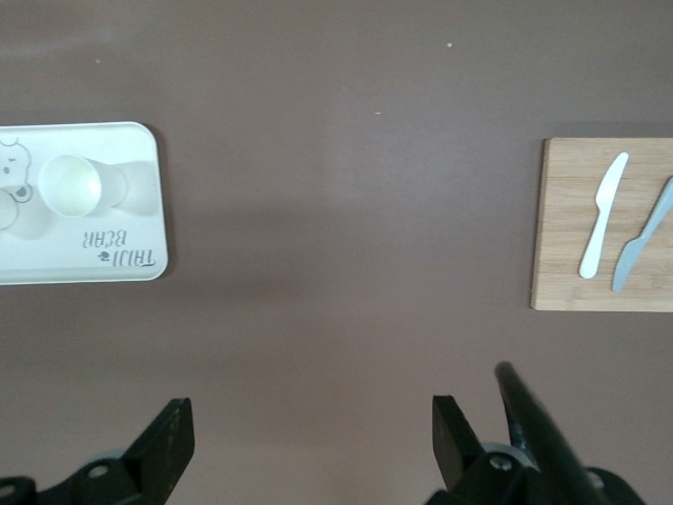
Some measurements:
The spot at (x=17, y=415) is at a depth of 63.3 centimeters.
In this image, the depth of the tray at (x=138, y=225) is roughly 57.7 centimeters.
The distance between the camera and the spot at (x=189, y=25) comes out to 53.3 centimeters.
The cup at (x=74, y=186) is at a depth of 53.0 centimeters.
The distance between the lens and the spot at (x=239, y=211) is 57.3 centimeters.
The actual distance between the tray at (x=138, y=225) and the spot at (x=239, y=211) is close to 14.7 centimeters.
